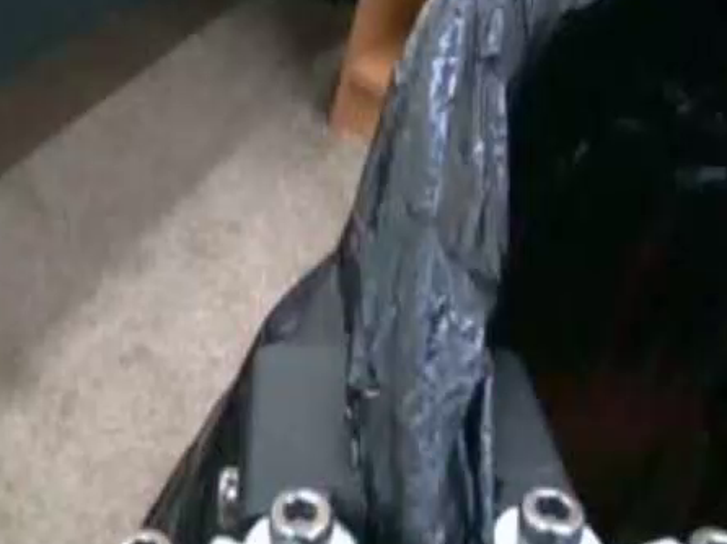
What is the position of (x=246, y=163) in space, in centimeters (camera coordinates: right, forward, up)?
(-14.1, 94.3, 9.6)

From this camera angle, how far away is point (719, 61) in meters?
0.188

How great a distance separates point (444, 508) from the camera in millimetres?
95

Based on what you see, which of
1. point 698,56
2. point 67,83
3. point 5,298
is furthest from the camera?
point 67,83

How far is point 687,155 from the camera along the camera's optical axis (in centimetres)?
20.1

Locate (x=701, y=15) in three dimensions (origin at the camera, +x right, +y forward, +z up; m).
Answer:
(0.072, 0.179, 0.041)

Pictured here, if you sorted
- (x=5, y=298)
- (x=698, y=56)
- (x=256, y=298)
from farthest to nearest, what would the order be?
(x=256, y=298) → (x=5, y=298) → (x=698, y=56)

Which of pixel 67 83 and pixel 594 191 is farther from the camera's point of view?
pixel 67 83

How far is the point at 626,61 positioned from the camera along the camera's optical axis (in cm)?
18.0

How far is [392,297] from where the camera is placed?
0.359 feet

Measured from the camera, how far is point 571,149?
189mm

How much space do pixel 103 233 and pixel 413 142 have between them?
0.710 m

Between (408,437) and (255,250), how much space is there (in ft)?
2.464

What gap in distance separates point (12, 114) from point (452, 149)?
85.0 centimetres

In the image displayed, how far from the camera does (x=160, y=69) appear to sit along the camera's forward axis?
1.022 metres

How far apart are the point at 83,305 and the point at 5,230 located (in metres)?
0.105

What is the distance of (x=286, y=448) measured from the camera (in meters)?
0.103

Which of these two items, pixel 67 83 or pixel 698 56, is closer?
pixel 698 56

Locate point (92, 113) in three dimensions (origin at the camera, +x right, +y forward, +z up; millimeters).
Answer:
(-317, 909, 139)

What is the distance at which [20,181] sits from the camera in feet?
2.577

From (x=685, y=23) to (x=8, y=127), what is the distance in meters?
0.805
